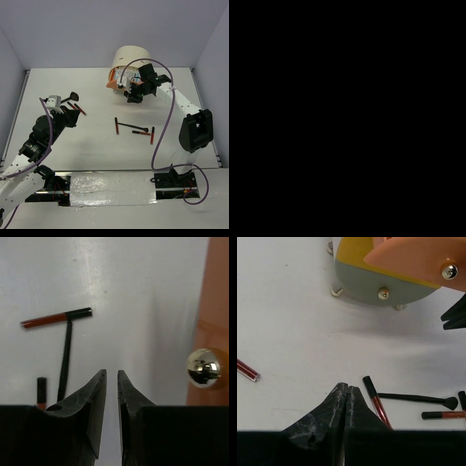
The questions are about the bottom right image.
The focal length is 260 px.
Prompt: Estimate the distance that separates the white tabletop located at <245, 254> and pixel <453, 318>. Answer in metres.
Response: Looks like 0.380 m.

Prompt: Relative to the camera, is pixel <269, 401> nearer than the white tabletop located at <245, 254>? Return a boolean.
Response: true

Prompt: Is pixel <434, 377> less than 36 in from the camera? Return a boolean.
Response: true

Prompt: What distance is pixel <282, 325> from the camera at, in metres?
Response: 0.435 m, roughly.

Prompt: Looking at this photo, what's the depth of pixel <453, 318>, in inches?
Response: 13.8 in.

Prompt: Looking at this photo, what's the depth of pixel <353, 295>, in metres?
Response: I'd say 0.504 m.

